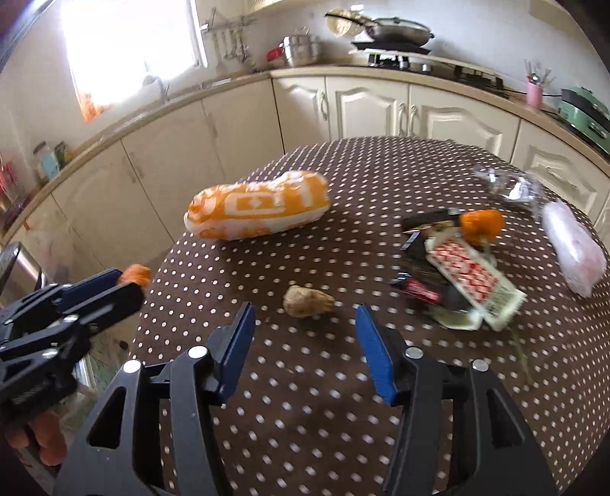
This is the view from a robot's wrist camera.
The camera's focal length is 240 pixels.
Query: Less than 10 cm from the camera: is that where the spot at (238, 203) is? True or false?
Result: false
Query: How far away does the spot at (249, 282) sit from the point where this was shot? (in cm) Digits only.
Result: 17.1
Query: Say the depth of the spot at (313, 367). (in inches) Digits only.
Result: 4.8
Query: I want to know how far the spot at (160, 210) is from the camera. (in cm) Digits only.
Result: 104.7
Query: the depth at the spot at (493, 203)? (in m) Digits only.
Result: 0.199
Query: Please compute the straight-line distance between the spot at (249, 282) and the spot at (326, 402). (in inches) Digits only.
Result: 4.0
